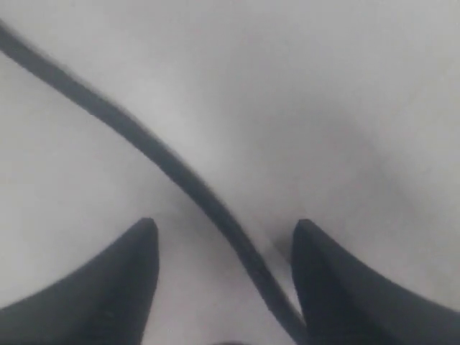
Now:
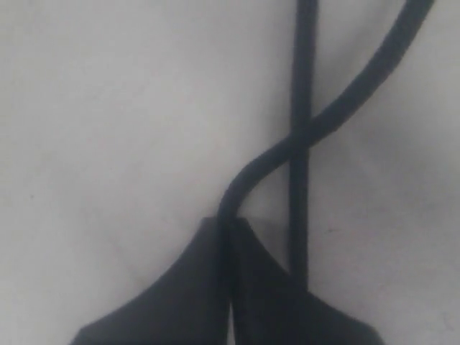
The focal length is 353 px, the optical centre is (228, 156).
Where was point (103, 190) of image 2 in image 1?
out of view
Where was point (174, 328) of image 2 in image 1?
on the gripper
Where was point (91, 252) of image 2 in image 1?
out of view
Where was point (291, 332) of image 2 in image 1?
on the gripper
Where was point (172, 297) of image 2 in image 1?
on the gripper
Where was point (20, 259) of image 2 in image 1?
out of view
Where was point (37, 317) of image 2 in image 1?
out of view
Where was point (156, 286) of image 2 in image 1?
on the gripper
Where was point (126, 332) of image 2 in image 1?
on the gripper
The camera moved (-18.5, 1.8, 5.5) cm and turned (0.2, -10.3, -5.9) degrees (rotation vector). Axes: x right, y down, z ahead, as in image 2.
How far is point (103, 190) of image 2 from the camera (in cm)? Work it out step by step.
Match in image 1: out of view, so can't triangulate
Depth ≈ 14.4 cm
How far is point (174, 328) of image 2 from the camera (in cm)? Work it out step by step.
Match in image 1: it moves with the camera, so can't triangulate
Depth ≈ 5.5 cm
